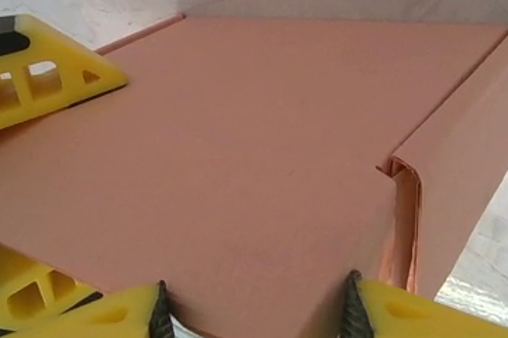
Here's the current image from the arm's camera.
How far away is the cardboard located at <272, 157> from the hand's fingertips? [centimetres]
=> 3.8 centimetres away.
